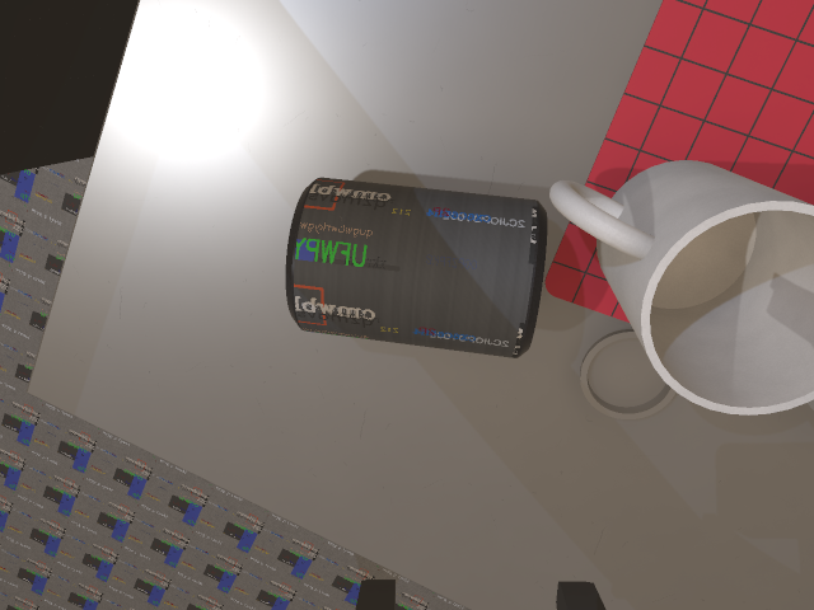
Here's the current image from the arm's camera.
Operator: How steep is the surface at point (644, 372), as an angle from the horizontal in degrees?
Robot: roughly 0 degrees
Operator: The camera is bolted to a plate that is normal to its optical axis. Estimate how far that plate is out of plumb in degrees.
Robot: roughly 69 degrees
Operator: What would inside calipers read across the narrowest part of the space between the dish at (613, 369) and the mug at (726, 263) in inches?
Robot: roughly 0.4 inches
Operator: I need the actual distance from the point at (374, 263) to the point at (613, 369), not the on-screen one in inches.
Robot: roughly 6.1 inches
